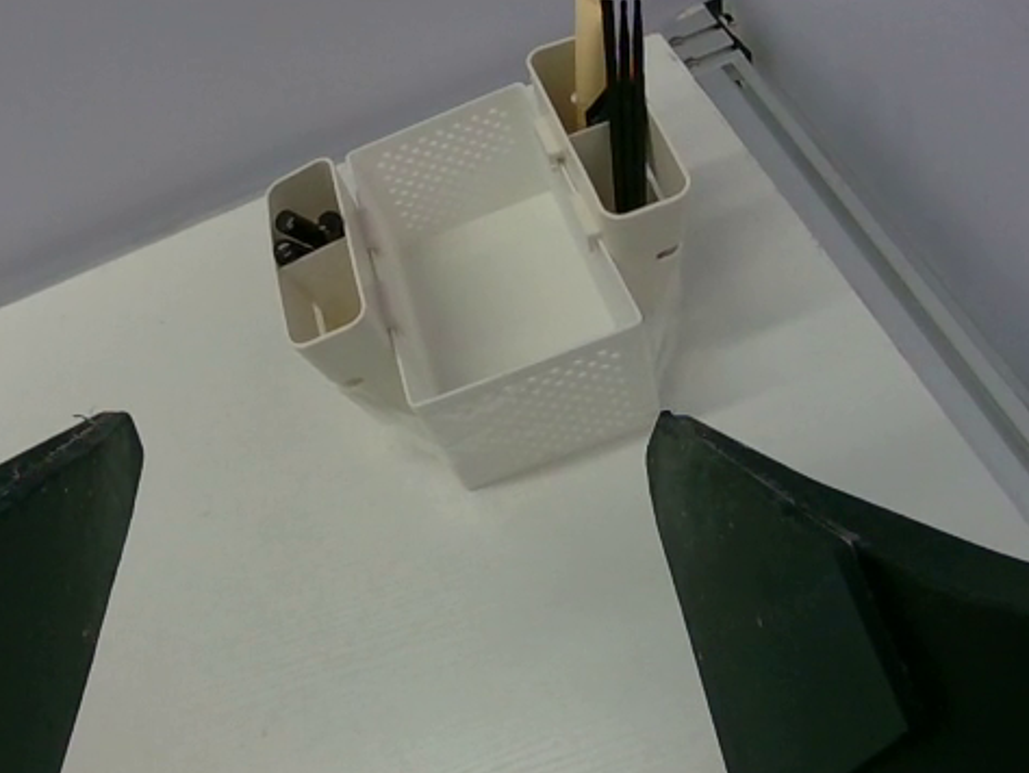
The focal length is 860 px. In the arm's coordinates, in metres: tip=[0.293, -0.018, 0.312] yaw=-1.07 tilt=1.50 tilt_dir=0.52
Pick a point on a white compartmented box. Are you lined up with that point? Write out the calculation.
White compartmented box: pixel (509, 413)
Spot straight below the gripper: (621, 748)
Gap right in the image ~ -0.025 m
Gap up in the image ~ 0.144 m
Image right, in the arm's axes = (cos(yaw), sin(yaw)) = (cos(-1.07), sin(-1.07)) = (0.480, -0.877)
Image up, in the arm's axes = (-sin(yaw), cos(yaw)) = (0.877, 0.480)
Move = gap right * image right + gap up * image up = -0.025 * (0.480, -0.877) + 0.144 * (0.877, 0.480) = (0.114, 0.091) m
Goal = tip + move = (0.293, -0.018) + (0.114, 0.091) = (0.407, 0.073) m
Distance to move = sqrt(0.114**2 + 0.091**2) = 0.146 m
Lined up (within 0.02 m)? 0.146 >= 0.02, so no
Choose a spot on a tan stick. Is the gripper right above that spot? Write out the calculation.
Tan stick: pixel (589, 20)
Spot straight below the gripper: (621, 748)
Gap right in the image ~ 0.054 m (measured in the arm's xy plane; from this camera angle, the point appears left of the landing spot)
Gap up in the image ~ 0.310 m
Image right, in the arm's axes = (cos(yaw), sin(yaw)) = (cos(-1.07), sin(-1.07)) = (0.480, -0.877)
Image up, in the arm's axes = (-sin(yaw), cos(yaw)) = (0.877, 0.480)
Move = gap right * image right + gap up * image up = 0.054 * (0.480, -0.877) + 0.310 * (0.877, 0.480) = (0.298, 0.101) m
Goal = tip + move = (0.293, -0.018) + (0.298, 0.101) = (0.591, 0.083) m
Distance to move = sqrt(0.298**2 + 0.101**2) = 0.315 m
Lined up (within 0.02 m)? 0.315 >= 0.02, so no
